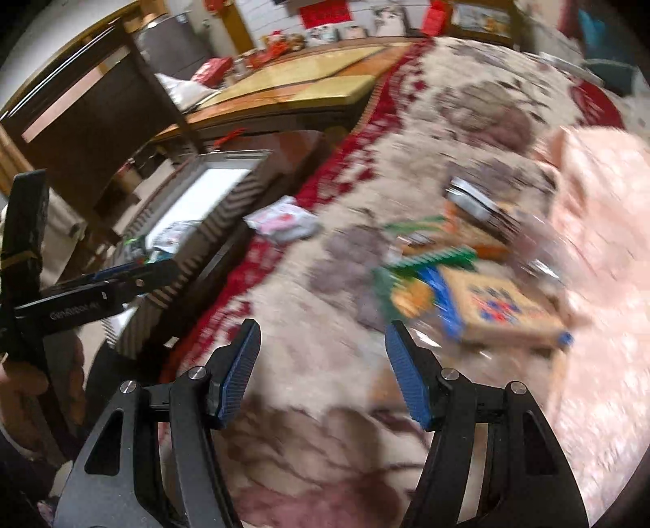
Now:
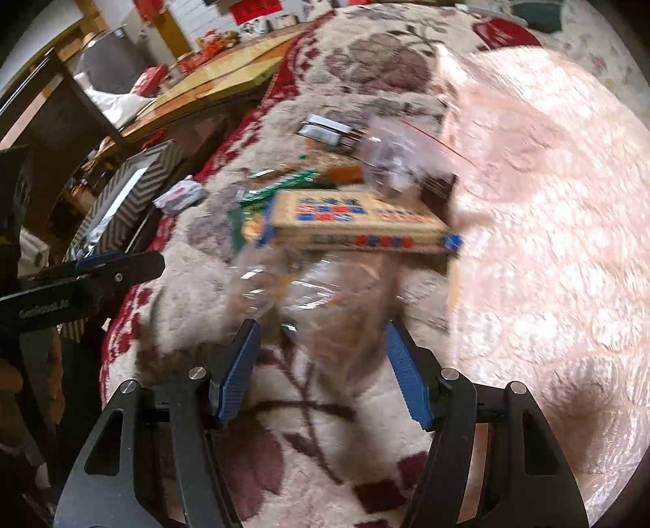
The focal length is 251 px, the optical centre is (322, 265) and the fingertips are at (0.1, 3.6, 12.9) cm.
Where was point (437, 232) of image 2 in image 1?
[560, 332]
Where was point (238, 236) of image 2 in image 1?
[389, 304]
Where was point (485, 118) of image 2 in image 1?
[604, 229]
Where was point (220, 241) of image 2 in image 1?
[356, 300]
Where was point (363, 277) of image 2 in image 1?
[513, 370]
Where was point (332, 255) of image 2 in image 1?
[494, 349]
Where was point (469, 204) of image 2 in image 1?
[580, 306]
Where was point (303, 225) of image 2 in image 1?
[488, 326]
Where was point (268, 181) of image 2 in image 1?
[421, 248]
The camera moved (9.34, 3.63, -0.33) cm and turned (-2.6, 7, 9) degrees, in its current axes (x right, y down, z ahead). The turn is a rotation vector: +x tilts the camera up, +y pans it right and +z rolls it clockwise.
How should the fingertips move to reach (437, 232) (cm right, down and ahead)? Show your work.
In image 1: (560, 332)
Lens distortion: too large to triangulate
Estimated depth ≈ 13.9 cm
Right of the camera ≈ 7.0 cm
Down from the camera ≈ -2.0 cm
Offset = (right, down, depth) − fingertips = (7.0, -2.0, 13.9) − (0.1, 3.6, 12.9) = (6.9, -5.6, 1.0) cm
Between the fingers? no
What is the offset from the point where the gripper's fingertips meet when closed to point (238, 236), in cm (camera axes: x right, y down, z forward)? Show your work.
In image 1: (389, 304)
Lens distortion: small
Without the rotation = (389, 304) rotated by (2.6, -7, -9) degrees = (361, 283)
Shift in x = 361 − 238 = 123 px
Pixels from centre = 361 − 322 = 39 px
Depth = (focal length × move right − pixels from centre × move ahead) / shift = (251 × 9.34 − 39 × (-0.33)) / 123 = (2344.34 − (-12.87)) / 123 = 2357.21 / 123 = 19.2 cm
Right of the camera ≈ -6.6 cm
Down from the camera ≈ -2.3 cm
Offset = (right, down, depth) − fingertips = (-6.6, -2.3, 19.2) − (0.1, 3.6, 12.9) = (-6.7, -5.9, 6.3) cm
Between the fingers? no
